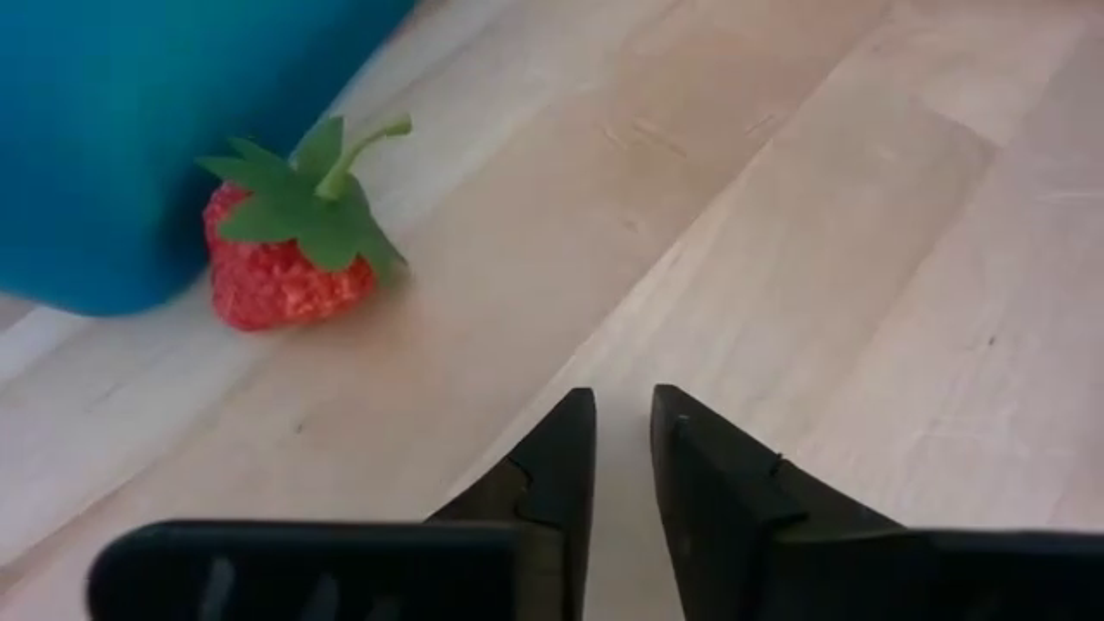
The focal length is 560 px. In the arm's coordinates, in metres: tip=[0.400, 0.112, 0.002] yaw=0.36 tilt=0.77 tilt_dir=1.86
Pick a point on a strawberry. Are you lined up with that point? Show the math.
Strawberry: at (304, 256)
Going straight down, the gripper lands at: (604, 421)
Gap right in the picture ≈ -0.058 m
Gap up in the picture ≈ 0.025 m
Picture right, in the arm's axes = (cos(yaw), sin(yaw)) = (cos(0.36), sin(0.36)) = (0.936, 0.352)
Picture up, in the arm's axes = (-sin(yaw), cos(yaw)) = (-0.352, 0.936)
Move = gap right × picture right + gap up × picture up = -0.058 × (0.936, 0.352) + 0.025 × (-0.352, 0.936) = (-0.063, 0.003) m
Target = tip + move = (0.400, 0.112) + (-0.063, 0.003) = (0.337, 0.115) m
Distance to move = √((-0.063)² + 0.003²) = 0.063 m
Lined up (within 0.02 m)? 0.063 ≥ 0.02, so no
